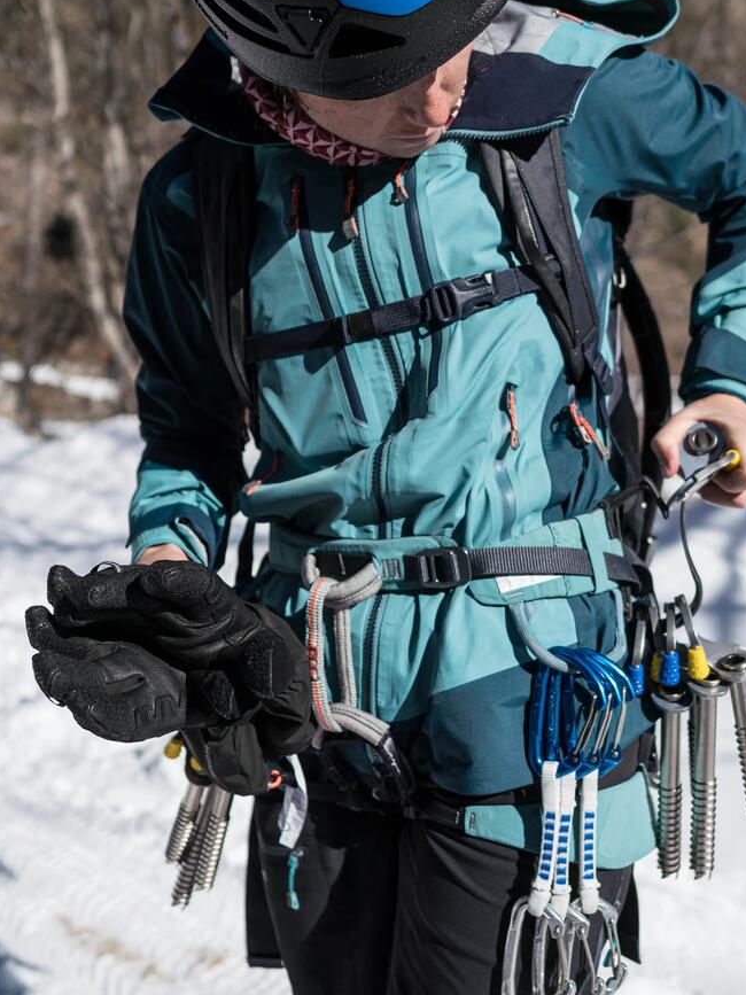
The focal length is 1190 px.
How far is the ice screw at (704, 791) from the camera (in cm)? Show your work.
Edges: (704, 681), (700, 878)
True size ≈ 25.8 cm
Apparent size = sqrt((704 - 700)^2 + (878 - 681)^2) = 197 px
Distance from the camera = focal length * true size / apparent size = 1190 * 25.8 / 197 = 155.8 cm
